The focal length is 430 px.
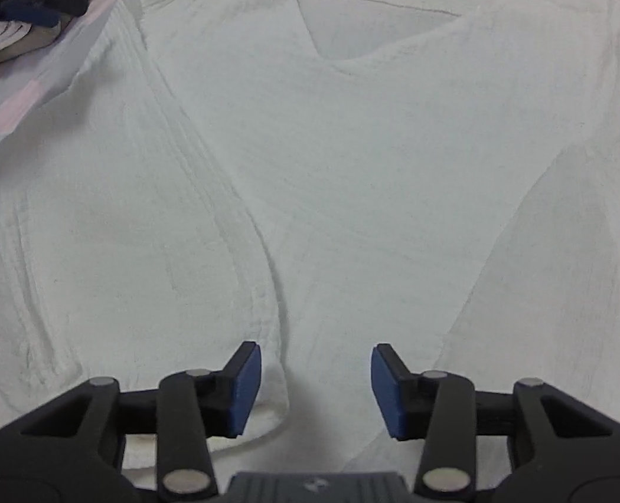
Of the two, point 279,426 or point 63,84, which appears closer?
point 279,426

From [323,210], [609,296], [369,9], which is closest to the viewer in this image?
[609,296]

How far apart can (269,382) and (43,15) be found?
333mm

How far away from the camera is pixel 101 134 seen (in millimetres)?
308

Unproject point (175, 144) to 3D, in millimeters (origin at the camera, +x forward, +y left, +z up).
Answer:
(279, 90, 71)

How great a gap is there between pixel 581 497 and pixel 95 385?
96mm

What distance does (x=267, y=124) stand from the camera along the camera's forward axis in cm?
26.3

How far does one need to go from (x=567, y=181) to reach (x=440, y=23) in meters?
0.142

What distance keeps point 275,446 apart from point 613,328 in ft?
0.547

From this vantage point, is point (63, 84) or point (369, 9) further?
point (63, 84)

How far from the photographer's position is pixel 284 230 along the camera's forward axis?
23.1cm

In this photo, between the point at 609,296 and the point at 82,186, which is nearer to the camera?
the point at 609,296

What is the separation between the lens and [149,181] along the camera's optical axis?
0.894 feet

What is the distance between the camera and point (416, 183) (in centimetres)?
22.2

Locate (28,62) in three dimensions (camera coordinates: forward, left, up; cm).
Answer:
(41.1, 33.6, 22.3)

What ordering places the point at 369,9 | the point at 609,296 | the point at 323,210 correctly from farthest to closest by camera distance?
the point at 369,9 > the point at 323,210 > the point at 609,296

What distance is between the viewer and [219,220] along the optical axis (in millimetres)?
245

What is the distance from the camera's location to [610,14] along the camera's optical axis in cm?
23.0

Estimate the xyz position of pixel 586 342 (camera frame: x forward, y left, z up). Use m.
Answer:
(0.170, -0.126, -0.042)

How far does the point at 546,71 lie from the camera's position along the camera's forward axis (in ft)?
0.748

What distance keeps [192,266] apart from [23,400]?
15.4 cm

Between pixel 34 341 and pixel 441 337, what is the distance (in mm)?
251

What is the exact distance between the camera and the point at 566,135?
0.210m
